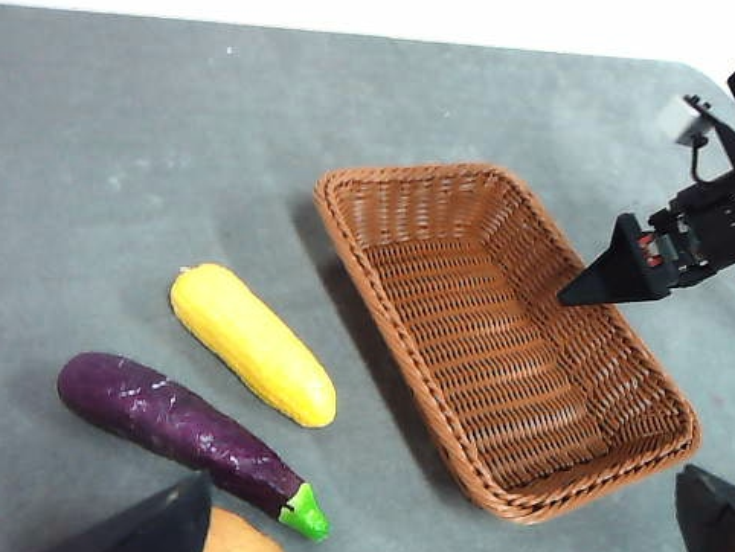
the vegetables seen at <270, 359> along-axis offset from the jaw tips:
0.28 m
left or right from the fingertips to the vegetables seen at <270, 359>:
left
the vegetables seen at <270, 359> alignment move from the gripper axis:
0.11 m to the left; 0.08 m down
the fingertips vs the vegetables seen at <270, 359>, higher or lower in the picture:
lower
